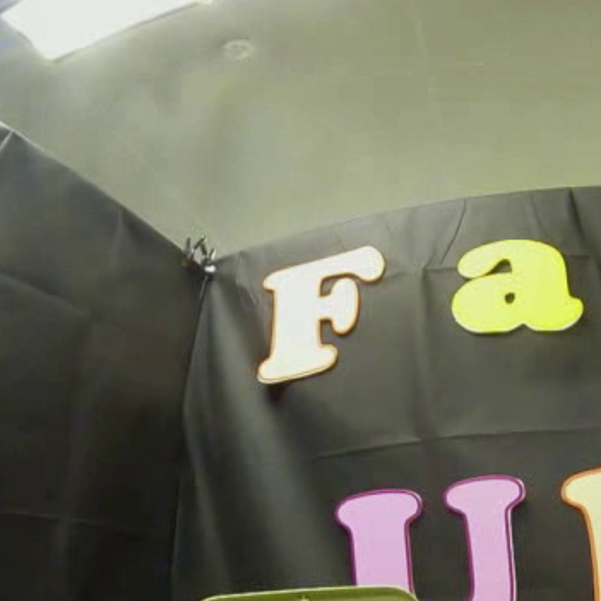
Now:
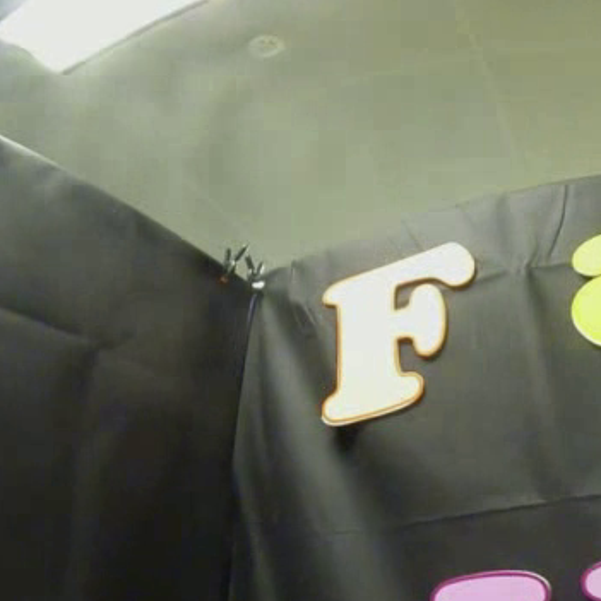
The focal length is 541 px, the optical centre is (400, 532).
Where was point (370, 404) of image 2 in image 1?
[295, 368]
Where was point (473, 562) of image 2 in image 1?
[365, 483]
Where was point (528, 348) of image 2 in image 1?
[416, 330]
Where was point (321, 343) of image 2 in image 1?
[259, 319]
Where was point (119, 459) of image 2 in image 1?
[105, 402]
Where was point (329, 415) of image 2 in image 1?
[263, 375]
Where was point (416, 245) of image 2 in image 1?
[340, 246]
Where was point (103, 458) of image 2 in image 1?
[94, 400]
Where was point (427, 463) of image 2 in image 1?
[335, 411]
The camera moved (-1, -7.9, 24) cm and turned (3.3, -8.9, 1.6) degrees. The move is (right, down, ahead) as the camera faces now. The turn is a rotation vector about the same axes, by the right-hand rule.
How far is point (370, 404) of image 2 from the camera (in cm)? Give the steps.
In image 1: (295, 368)
Lens distortion: too large to triangulate
Depth by eye: about 75.6 cm
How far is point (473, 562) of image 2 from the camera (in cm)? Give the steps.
In image 1: (365, 483)
Lens distortion: too large to triangulate
Depth by eye: about 64.2 cm
